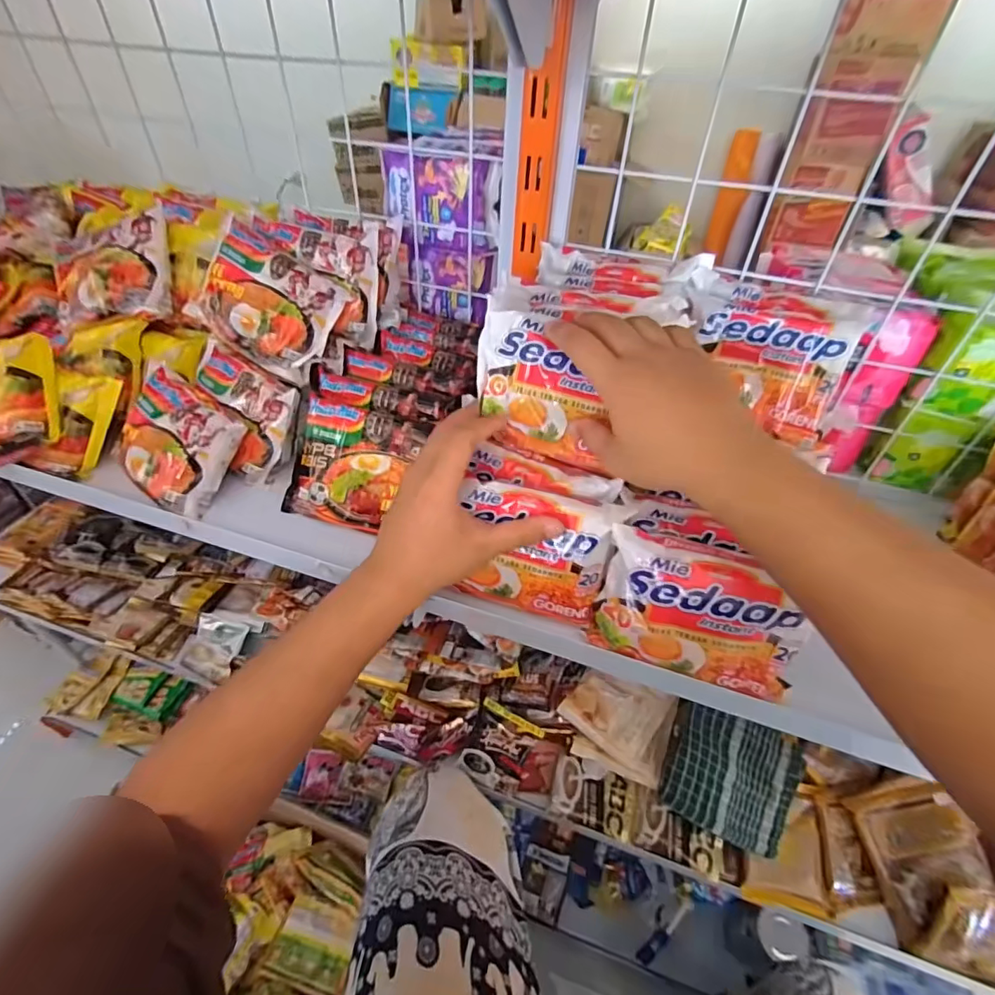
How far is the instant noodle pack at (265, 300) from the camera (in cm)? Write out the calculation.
Edges: (207, 267), (327, 343)
Actual size ≈ 13.8 cm
Size in the image = sqrt((327 - 207)^2 + (343 - 267)^2) = 142 px
Focal length ≈ 500 px
Distance from the camera = focal length * actual size / size in the image = 500 * 13.8 / 142 = 48.6 cm
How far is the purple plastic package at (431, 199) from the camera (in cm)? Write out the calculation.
Edges: (384, 199), (486, 199)
Actual size ≈ 10.1 cm
Size in the image = 486 - 384 = 102 px
Distance from the camera = focal length * actual size / size in the image = 500 * 10.1 / 102 = 49.5 cm
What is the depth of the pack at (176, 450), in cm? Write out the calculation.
Edges: (200, 390), (148, 497)
Actual size ≈ 11.0 cm
Size in the image = sqrt((200 - 148)^2 + (497 - 390)^2) = 119 px
Distance from the camera = focal length * actual size / size in the image = 500 * 11.0 / 119 = 46.2 cm
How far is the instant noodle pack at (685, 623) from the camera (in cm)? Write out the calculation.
Edges: (604, 577), (806, 641)
Actual size ≈ 14.3 cm
Size in the image = sqrt((806 - 604)^2 + (641 - 577)^2) = 212 px
Distance from the camera = focal length * actual size / size in the image = 500 * 14.3 / 212 = 33.7 cm
